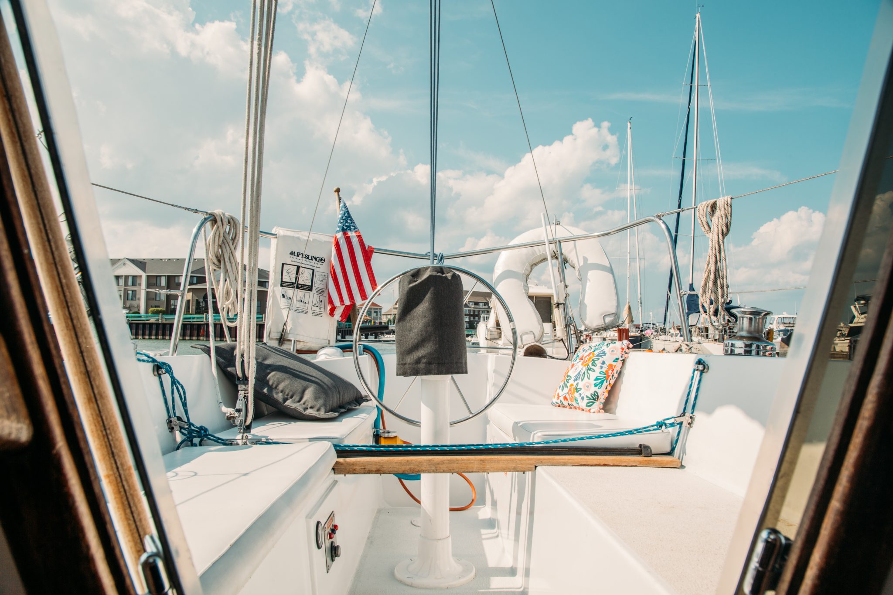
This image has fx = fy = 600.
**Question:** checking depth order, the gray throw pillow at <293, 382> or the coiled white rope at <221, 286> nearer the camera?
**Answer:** the coiled white rope

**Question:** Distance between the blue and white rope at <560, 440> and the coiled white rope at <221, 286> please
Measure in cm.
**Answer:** 124 cm

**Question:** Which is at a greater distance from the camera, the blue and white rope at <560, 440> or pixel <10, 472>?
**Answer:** the blue and white rope at <560, 440>

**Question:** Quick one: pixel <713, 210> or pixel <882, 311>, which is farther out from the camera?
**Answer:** pixel <713, 210>

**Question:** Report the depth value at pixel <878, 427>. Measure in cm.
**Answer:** 77 cm

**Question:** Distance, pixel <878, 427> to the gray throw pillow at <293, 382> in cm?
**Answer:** 200 cm

